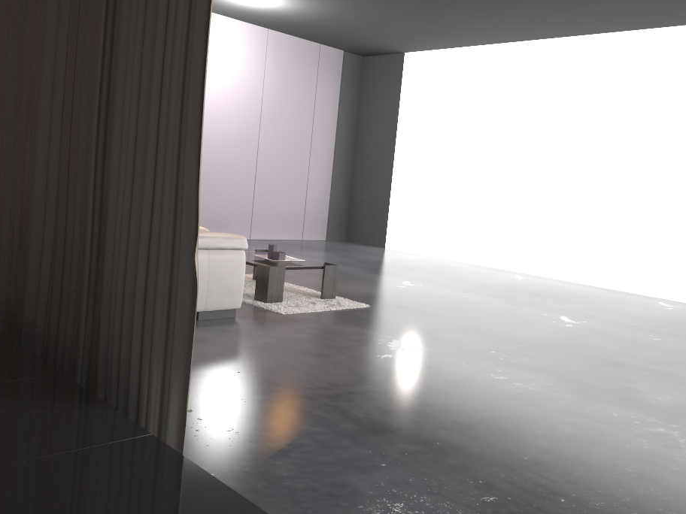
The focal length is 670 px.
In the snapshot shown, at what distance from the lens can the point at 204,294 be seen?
4090 mm

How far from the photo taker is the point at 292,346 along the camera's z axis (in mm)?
3742

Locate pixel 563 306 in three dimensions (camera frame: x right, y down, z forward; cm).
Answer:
(202, 45, 619)

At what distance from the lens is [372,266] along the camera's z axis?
781 centimetres

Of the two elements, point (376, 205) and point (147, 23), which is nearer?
point (147, 23)

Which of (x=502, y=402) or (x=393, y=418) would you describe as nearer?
(x=393, y=418)

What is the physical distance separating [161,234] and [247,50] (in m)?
7.77

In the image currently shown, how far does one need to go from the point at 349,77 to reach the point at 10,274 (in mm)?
8452

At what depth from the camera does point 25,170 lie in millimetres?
2612

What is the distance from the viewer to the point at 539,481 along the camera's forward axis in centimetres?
228

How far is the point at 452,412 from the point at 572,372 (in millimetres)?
1204

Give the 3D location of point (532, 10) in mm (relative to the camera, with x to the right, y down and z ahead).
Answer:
(2072, -2688, 7184)

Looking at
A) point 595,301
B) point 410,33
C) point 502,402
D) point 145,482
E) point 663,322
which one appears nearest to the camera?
point 145,482

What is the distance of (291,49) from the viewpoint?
956 centimetres

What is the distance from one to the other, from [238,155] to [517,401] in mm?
6789

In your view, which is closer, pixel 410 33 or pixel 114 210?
pixel 114 210

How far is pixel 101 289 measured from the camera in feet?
7.01

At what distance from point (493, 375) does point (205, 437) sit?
1.75m

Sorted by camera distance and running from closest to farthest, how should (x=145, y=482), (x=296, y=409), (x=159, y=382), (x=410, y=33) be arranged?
(x=145, y=482), (x=159, y=382), (x=296, y=409), (x=410, y=33)

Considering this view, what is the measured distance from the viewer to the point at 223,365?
127 inches

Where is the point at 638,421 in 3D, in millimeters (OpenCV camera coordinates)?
(1313, 729, 3033)

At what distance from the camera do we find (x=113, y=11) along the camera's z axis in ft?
6.96

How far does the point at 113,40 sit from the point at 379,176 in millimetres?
8462
